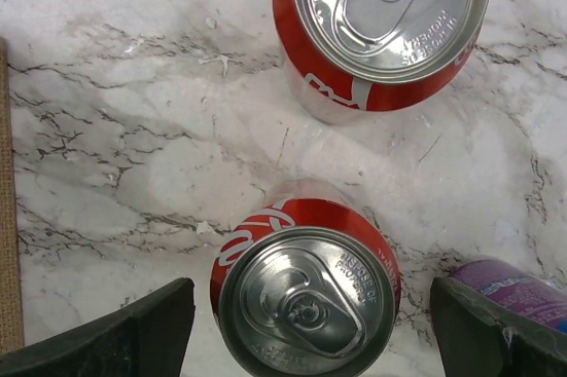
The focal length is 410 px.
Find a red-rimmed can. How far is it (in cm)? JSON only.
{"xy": [376, 48], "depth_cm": 11.0}
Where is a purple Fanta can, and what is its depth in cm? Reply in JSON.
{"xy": [506, 285], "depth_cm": 19.9}
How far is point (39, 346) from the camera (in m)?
0.086
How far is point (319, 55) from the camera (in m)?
0.111
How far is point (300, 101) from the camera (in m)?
0.219
